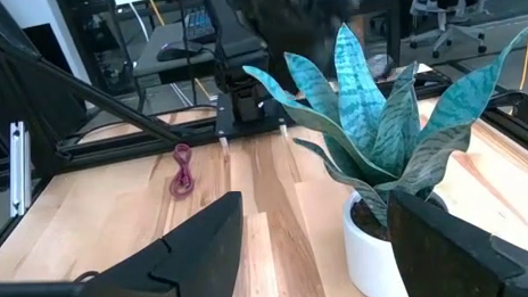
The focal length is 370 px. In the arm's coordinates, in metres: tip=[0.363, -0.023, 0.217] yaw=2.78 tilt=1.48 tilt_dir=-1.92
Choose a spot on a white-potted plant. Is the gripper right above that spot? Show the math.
White-potted plant: at (392, 153)
Spot straight below the gripper: below the image
Offset right in the image ≈ 0.060 m
Offset up in the image ≈ 0.153 m
Image right, in the arm's axes = (cos(yaw), sin(yaw)) = (cos(2.78), sin(2.78)) = (-0.935, 0.354)
Image up, in the arm's axes = (-sin(yaw), cos(yaw)) = (-0.354, -0.935)
Move = offset right × image right + offset up × image up = 0.060 × (-0.935, 0.354) + 0.153 × (-0.354, -0.935) = (-0.110, -0.122) m
Goal = tip + move = (0.363, -0.023) + (-0.110, -0.122) = (0.253, -0.145) m
Distance to move = √((-0.110)² + (-0.122)²) = 0.164 m
Lined up (within 0.02 m)? 0.164 ≥ 0.02, so no
